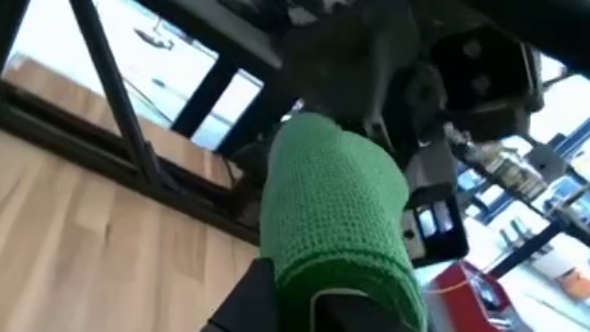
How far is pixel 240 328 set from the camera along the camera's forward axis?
71mm

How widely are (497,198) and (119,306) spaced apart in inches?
146.63

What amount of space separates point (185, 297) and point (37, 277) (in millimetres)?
158

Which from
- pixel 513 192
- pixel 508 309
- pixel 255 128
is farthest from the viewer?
pixel 508 309

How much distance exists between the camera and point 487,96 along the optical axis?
0.856ft

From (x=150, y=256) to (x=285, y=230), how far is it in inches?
18.48

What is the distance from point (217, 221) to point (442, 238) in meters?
0.42

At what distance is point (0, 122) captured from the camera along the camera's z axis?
530 millimetres

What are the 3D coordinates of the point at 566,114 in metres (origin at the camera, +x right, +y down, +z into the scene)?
(2.012, -0.373, 3.904)

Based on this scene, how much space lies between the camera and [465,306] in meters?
2.74

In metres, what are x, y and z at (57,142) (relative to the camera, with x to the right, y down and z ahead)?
(-0.282, -0.028, 0.561)

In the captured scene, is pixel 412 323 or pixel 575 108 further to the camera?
pixel 575 108

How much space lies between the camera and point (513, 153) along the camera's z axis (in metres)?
2.44

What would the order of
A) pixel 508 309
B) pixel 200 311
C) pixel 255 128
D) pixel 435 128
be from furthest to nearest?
pixel 508 309 → pixel 255 128 → pixel 200 311 → pixel 435 128

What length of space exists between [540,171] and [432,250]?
2.91 m

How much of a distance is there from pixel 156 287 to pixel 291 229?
0.45m

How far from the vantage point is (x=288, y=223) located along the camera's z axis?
0.11 m

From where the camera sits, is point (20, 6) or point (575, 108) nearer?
point (20, 6)

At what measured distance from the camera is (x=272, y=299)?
85mm

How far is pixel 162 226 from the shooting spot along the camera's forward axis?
589 millimetres

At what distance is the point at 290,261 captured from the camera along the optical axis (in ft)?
0.31

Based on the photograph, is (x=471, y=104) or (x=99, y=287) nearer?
(x=471, y=104)

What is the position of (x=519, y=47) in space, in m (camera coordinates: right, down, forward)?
(0.107, -0.056, 0.251)
